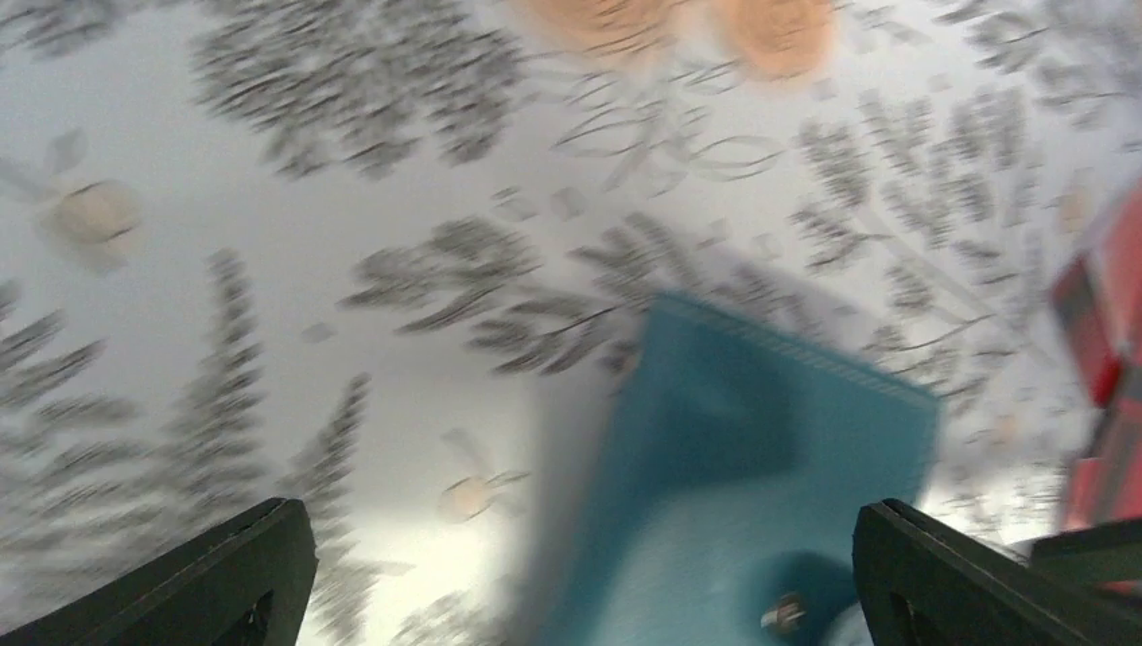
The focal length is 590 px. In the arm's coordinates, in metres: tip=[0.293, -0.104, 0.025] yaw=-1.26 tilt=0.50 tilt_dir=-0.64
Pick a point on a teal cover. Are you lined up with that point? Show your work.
Teal cover: at (766, 436)
Going straight down, the gripper lands at: (539, 480)
Offset right in the image ≈ 0.042 m
Offset up in the image ≈ 0.009 m
Image right, in the arm's axes = (cos(yaw), sin(yaw)) = (cos(-1.26), sin(-1.26)) = (0.306, -0.952)
Image up, in the arm's axes = (-sin(yaw), cos(yaw)) = (0.952, 0.306)
Move = offset right × image right + offset up × image up = 0.042 × (0.306, -0.952) + 0.009 × (0.952, 0.306) = (0.021, -0.037) m
Goal = tip + move = (0.293, -0.104) + (0.021, -0.037) = (0.314, -0.141) m
Length of the move = √(0.021² + (-0.037)²) = 0.043 m
Lined up (within 0.02 m)? 0.043 ≥ 0.02, so no
